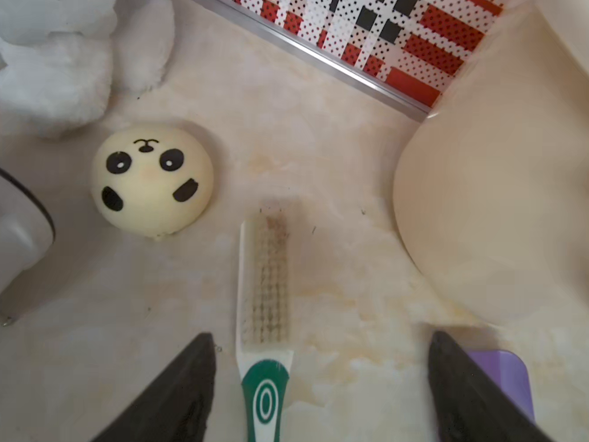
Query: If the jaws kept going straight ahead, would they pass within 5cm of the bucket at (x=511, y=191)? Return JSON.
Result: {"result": false}
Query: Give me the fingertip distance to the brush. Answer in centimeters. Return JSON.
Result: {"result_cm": 10.9}
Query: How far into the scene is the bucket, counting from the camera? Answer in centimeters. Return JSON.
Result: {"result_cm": 14.3}
